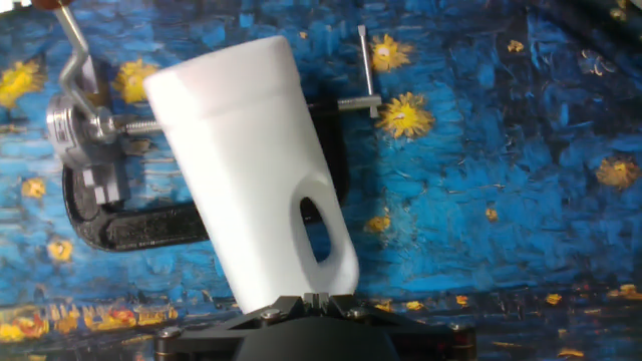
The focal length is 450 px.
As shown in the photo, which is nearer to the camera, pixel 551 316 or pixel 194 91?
pixel 194 91

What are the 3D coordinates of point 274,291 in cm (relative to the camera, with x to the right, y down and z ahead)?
(-4.4, 10.1, 39.7)

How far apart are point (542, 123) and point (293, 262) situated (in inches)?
12.26

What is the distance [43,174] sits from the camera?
0.48m

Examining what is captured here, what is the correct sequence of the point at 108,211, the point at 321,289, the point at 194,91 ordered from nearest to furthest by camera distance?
the point at 194,91 → the point at 321,289 → the point at 108,211

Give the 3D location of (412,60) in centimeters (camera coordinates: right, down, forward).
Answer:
(9.5, -12.4, 48.5)

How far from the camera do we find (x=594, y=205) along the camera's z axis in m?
0.50

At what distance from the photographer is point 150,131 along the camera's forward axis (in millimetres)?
474

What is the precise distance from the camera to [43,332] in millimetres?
493

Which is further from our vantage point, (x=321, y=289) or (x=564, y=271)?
(x=564, y=271)

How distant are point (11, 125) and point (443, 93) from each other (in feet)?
1.50

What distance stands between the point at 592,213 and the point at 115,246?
51.8 centimetres

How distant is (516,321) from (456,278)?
0.08 m

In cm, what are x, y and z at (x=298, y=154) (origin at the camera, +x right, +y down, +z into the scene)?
(-2.2, -1.8, 39.0)

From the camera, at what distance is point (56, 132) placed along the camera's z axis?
1.312ft

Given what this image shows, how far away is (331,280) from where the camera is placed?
441 mm

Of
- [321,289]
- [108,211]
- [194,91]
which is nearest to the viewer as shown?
[194,91]

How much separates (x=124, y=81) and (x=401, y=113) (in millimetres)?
294

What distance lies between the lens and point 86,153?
0.41 m

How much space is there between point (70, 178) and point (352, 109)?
11.96 inches

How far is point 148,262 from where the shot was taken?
49.2 cm

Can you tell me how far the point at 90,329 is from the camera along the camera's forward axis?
1.622ft

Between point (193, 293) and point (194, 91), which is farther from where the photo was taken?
point (193, 293)
